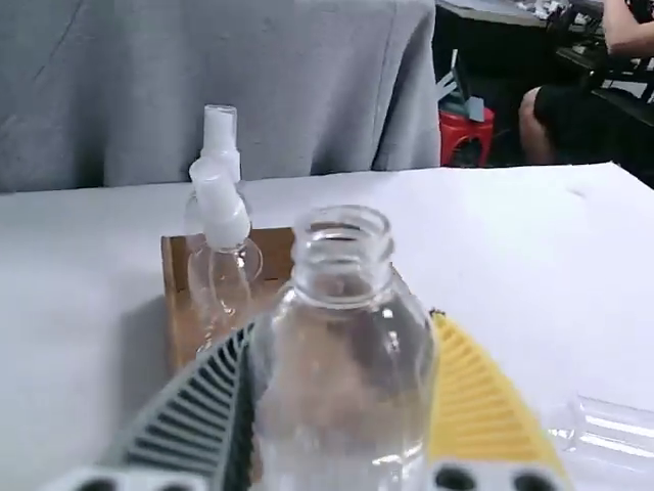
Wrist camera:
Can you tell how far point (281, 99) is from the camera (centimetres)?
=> It's 51.5 centimetres away.
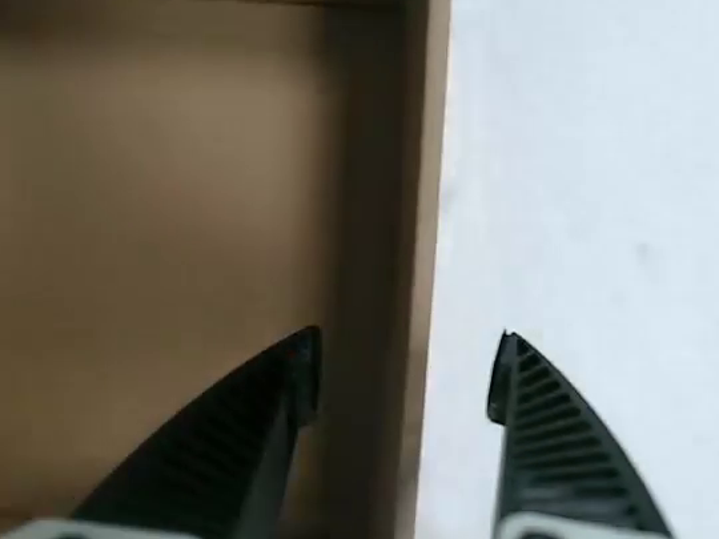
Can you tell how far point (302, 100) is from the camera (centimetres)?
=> It's 18.7 centimetres away.
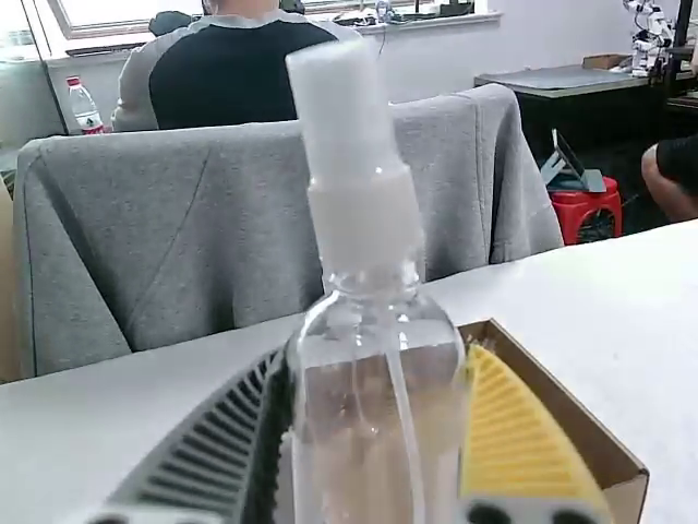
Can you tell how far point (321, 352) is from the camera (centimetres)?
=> It's 10.6 centimetres away.
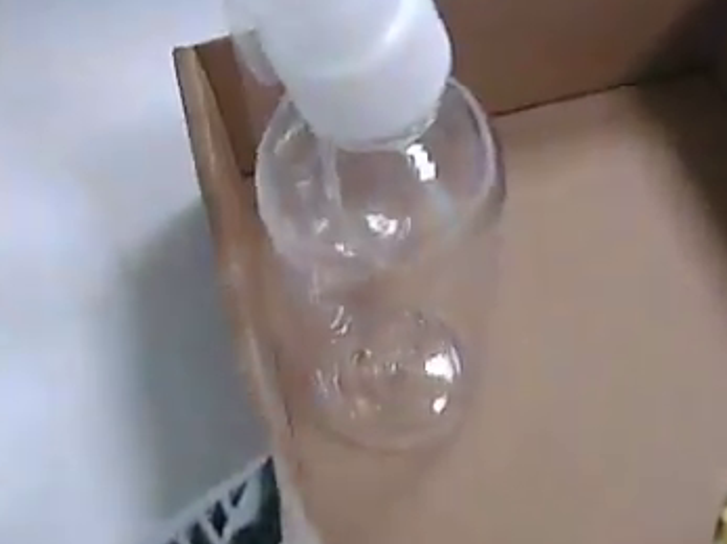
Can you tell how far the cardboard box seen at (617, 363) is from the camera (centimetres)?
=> It's 23.2 centimetres away.
